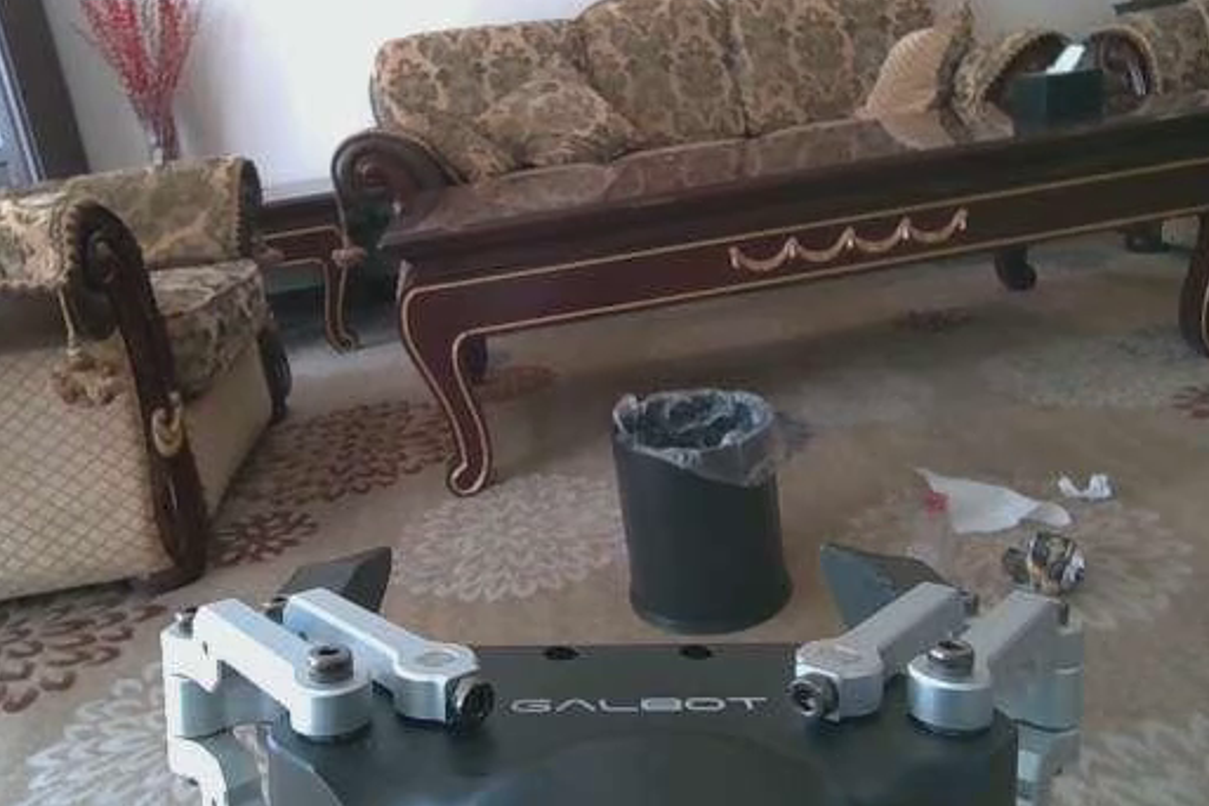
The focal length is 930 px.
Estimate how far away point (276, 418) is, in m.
2.349
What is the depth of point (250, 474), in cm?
204.0
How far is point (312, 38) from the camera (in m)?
3.477
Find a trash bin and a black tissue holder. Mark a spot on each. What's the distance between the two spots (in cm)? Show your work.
Trash bin: at (701, 550), depth ≈ 120.5 cm
Black tissue holder: at (1045, 102), depth ≈ 188.0 cm
Gap across the image ≈ 110.9 cm
Depth gap = 188.0 − 120.5 = 67.5 cm
Straight-line distance = √(gap across the image² + depth gap²) = √(110.9² + 67.5²) = 129.8 cm
